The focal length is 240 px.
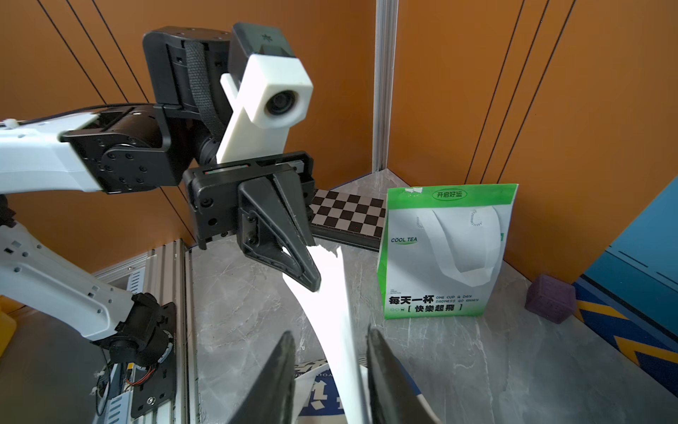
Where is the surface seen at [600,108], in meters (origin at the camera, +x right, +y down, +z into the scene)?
(0.408, -0.139, 0.360)

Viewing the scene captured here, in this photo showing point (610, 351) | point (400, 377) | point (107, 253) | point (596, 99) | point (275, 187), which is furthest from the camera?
point (107, 253)

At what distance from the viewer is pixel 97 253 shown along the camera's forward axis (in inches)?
25.40

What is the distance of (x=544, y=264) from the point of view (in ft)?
1.68

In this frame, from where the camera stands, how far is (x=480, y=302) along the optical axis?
18.04 inches

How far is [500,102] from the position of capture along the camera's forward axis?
1.580 feet

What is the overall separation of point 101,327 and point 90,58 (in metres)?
0.46

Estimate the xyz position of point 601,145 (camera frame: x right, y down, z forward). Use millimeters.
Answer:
(424, -89, 372)

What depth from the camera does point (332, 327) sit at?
0.13m

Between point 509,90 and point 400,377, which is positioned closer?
point 400,377

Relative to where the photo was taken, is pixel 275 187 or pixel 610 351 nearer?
pixel 275 187

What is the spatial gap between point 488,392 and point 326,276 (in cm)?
44.9

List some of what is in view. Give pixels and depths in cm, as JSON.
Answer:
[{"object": "takeout receipt", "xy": [329, 305], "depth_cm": 13.4}]

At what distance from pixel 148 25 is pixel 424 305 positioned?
0.74m

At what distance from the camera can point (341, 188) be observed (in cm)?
84.7

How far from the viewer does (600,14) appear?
0.33 m

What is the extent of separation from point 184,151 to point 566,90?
56.3 cm

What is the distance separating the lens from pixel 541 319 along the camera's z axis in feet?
1.55
